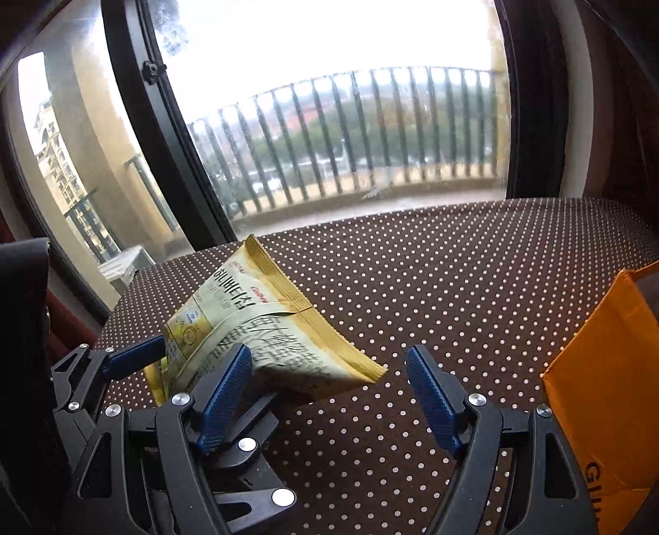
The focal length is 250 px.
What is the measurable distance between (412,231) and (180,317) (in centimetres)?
25.9

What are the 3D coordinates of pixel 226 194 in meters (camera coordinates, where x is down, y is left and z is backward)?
(-0.203, 0.234, -0.518)

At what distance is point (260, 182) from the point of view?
50.9 cm

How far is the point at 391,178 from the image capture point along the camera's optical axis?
503mm

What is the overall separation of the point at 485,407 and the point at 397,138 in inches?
19.85

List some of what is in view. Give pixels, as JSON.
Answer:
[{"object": "orange box", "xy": [609, 362]}]

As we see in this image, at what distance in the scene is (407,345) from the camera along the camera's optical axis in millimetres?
192

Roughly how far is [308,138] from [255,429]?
19.45 inches

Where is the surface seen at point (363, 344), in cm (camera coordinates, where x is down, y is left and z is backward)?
(4.8, -2.7, -20.1)

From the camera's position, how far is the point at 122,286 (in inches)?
42.97

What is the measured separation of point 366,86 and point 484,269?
383 millimetres

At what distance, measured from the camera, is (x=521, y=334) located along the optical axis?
0.168m

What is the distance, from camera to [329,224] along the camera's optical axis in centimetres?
33.7

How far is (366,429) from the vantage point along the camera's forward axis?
0.503ft

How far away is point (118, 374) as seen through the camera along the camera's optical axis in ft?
0.329

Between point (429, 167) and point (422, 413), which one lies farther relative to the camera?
point (429, 167)

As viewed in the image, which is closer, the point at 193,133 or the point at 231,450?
the point at 231,450
